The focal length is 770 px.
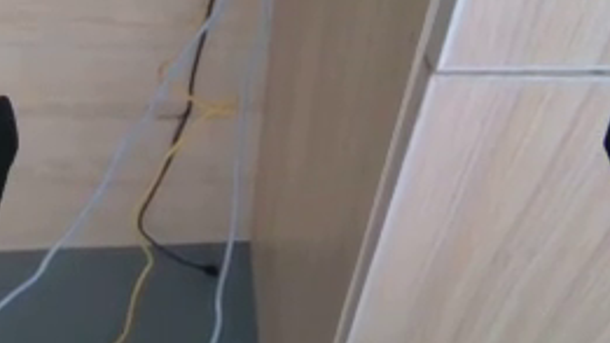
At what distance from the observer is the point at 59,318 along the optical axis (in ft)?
3.888

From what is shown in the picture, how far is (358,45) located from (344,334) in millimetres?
233

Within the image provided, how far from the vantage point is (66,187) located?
1160 millimetres

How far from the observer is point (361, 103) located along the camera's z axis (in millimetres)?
535

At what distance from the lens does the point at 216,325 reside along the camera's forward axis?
1200 millimetres

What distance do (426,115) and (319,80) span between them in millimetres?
242

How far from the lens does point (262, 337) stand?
111.7cm

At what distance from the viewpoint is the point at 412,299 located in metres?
0.589

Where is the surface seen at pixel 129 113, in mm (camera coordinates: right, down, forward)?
(-239, -78, 1065)

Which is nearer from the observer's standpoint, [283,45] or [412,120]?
[412,120]

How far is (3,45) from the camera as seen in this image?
37.72 inches

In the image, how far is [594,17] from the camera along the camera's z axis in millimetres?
404

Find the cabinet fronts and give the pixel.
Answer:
(543,232)

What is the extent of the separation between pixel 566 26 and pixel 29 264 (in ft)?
3.405

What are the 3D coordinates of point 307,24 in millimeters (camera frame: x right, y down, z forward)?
(5, -133, 711)

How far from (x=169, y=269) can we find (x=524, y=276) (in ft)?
2.530

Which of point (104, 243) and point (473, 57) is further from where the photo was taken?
point (104, 243)

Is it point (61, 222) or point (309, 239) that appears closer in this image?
point (309, 239)
